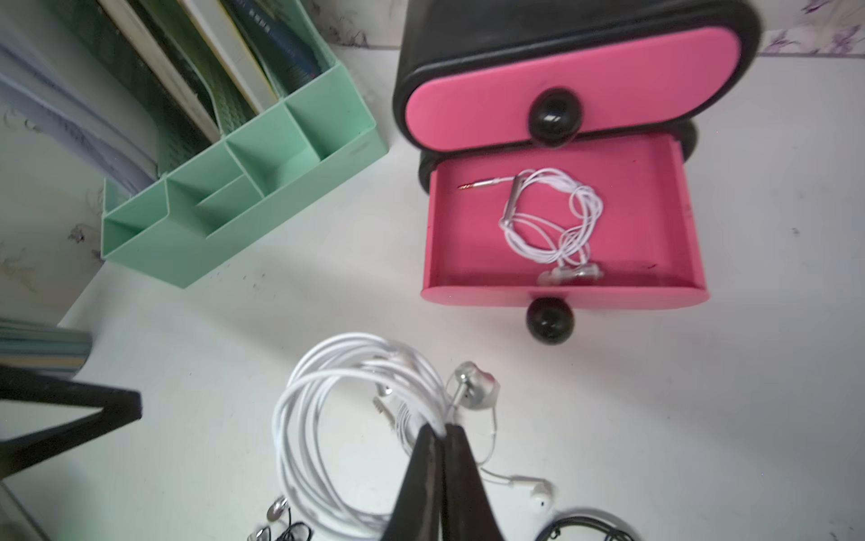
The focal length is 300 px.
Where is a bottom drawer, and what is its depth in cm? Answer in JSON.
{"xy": [644, 237], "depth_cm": 21.6}
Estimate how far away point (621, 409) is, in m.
0.241
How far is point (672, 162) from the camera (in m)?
0.202
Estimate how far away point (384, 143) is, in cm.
40.7
